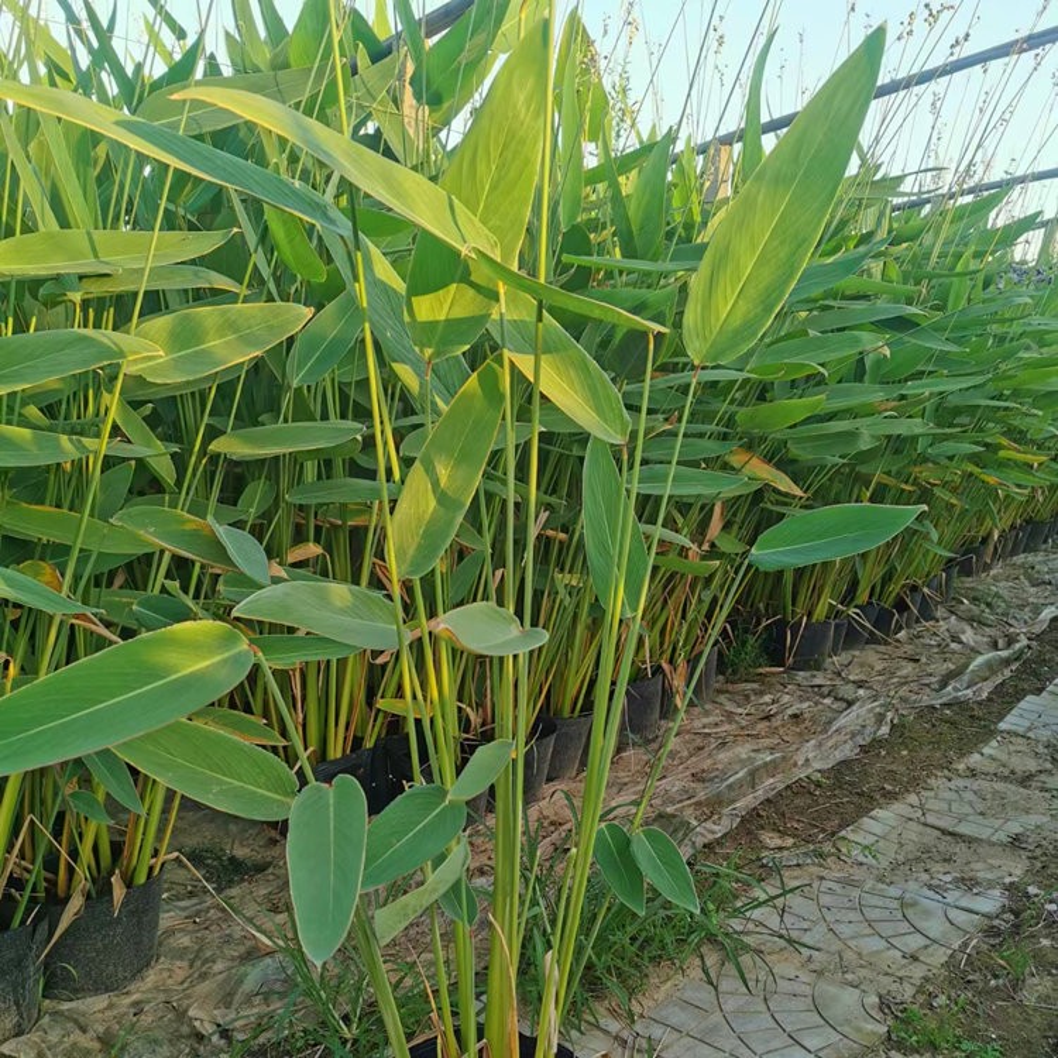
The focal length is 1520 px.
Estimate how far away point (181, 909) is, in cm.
281.2
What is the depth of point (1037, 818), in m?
3.446
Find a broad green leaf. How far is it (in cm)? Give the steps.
Location: (779, 216)
Edge pixels: (697, 363), (883, 27)
Apparent size = sqrt((883 - 697)^2 + (363 - 27)^2) = 384 px
True size ≈ 48.6 cm
Distance from the camera = focal length * true size / apparent size = 1520 * 48.6 / 384 = 192.4 cm
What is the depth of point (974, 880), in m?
3.123
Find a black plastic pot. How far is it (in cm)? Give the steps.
Location: (103, 943)
Edge pixels: (44, 993), (161, 895)
Apparent size = sqrt((161 - 44)^2 + (993 - 895)^2) = 153 px
True size ≈ 25.7 cm
Distance from the camera = focal length * true size / apparent size = 1520 * 25.7 / 153 = 255.3 cm
